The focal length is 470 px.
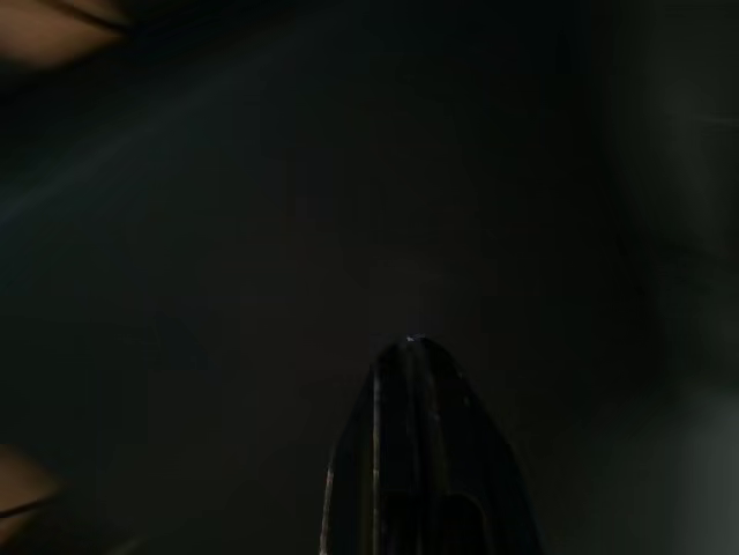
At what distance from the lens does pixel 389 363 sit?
8.9 cm

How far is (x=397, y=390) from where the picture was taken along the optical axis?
0.084 metres

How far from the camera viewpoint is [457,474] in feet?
0.237

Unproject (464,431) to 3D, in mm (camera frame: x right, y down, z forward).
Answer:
(17, 28, 81)

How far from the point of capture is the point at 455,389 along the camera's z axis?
0.089m

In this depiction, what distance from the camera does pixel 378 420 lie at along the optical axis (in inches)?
3.09

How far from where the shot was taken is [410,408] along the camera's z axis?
8.2cm

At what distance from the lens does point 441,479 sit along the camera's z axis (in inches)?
2.80

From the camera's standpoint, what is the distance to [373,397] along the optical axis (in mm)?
82

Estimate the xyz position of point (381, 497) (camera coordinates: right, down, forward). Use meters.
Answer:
(0.002, 0.033, 0.069)

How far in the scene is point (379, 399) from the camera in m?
0.082

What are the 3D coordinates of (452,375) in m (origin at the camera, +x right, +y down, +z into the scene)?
(0.016, 0.021, 0.092)
